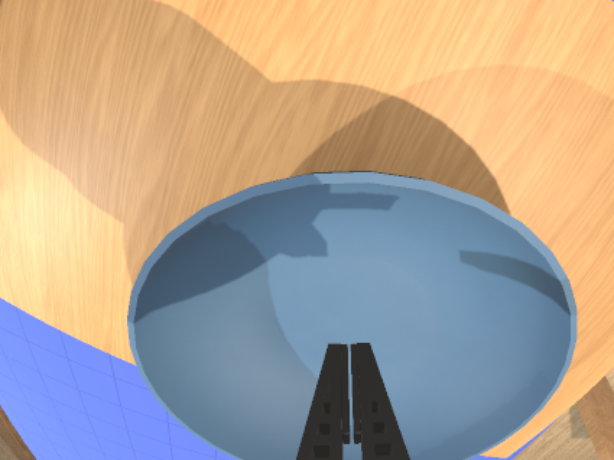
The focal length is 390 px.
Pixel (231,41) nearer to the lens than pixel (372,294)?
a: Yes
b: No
a
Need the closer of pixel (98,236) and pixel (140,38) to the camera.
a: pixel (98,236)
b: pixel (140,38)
b
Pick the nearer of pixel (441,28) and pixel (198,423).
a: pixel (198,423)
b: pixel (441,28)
b
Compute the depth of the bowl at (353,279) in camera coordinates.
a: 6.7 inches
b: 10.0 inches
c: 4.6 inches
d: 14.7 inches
a
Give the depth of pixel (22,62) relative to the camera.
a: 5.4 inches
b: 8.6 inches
a
